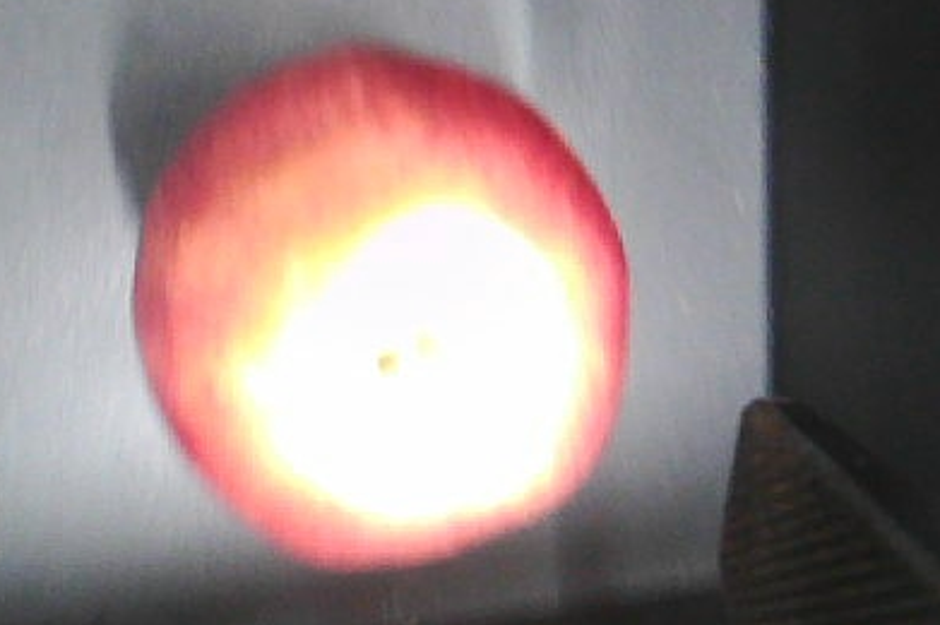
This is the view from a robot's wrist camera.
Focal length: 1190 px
How far in the gripper's pointing direction does the glossy round red apple at 383,308 lie beyond the fingertips? Tell me briefly.
Answer:
4.1 centimeters forward.
